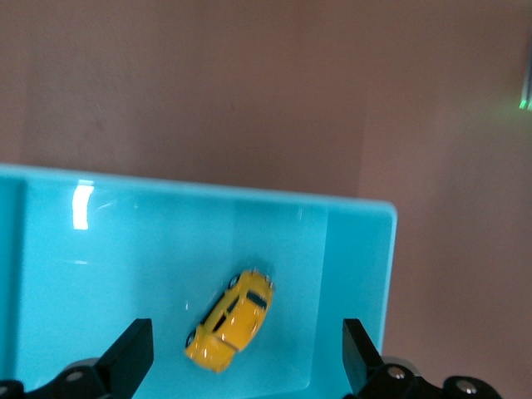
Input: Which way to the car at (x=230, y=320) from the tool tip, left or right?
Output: left
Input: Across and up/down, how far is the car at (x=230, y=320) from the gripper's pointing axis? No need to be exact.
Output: 2 cm to the left and 6 cm down
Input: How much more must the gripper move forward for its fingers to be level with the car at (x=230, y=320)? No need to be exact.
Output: 12 cm
